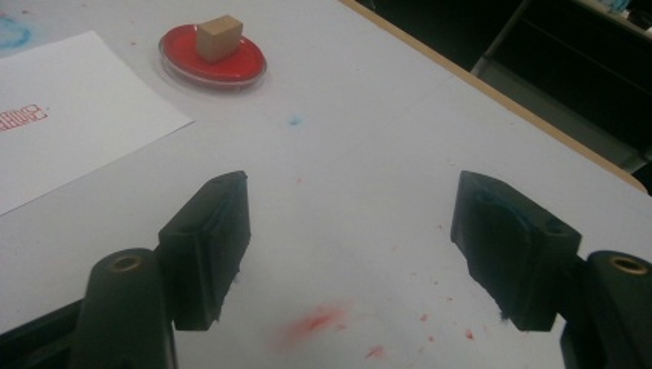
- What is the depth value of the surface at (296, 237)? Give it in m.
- 0.187 m.
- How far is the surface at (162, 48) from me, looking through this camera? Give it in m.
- 0.241 m.
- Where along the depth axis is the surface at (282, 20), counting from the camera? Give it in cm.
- 36.7 cm.
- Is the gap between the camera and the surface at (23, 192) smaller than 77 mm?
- No.
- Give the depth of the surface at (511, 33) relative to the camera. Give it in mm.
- 1440 mm.
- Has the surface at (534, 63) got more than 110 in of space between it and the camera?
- No.
